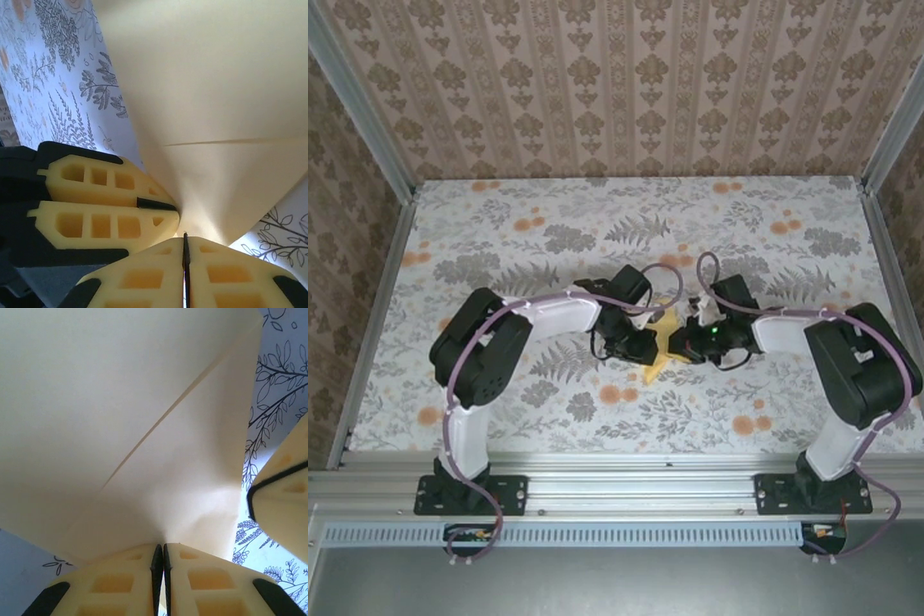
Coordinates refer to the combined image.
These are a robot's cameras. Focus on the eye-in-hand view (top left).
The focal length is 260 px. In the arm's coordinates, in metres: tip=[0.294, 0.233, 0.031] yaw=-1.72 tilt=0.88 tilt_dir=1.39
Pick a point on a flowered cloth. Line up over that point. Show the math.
Flowered cloth: at (50, 73)
Going straight down, the gripper lands at: (220, 225)
Error right in the image ~ -0.205 m
Error up in the image ~ 0.045 m
Image right, in the arm's axes = (cos(yaw), sin(yaw)) = (cos(-1.72), sin(-1.72)) = (-0.149, -0.989)
Image up, in the arm's axes = (-sin(yaw), cos(yaw)) = (0.989, -0.149)
Move = error right * image right + error up * image up = -0.205 * (-0.149, -0.989) + 0.045 * (0.989, -0.149) = (0.075, 0.196) m
Target = tip + move = (0.294, 0.233) + (0.075, 0.196) = (0.369, 0.429) m
Distance to move = sqrt(0.075**2 + 0.196**2) = 0.210 m
Lined up before moving (within 0.02 m)? 0.210 >= 0.02, so no
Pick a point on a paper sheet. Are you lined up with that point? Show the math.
Paper sheet: at (233, 106)
Going straight down, the gripper lands at: (220, 225)
Error right in the image ~ 0.003 m
Error up in the image ~ 0.050 m
Image right, in the arm's axes = (cos(yaw), sin(yaw)) = (cos(-1.72), sin(-1.72)) = (-0.149, -0.989)
Image up, in the arm's axes = (-sin(yaw), cos(yaw)) = (0.989, -0.149)
Move = error right * image right + error up * image up = 0.003 * (-0.149, -0.989) + 0.050 * (0.989, -0.149) = (0.049, -0.010) m
Target = tip + move = (0.294, 0.233) + (0.049, -0.010) = (0.343, 0.223) m
Distance to move = sqrt(0.049**2 + (-0.010)**2) = 0.050 m
Lined up (within 0.02 m)? 0.050 >= 0.02, so no
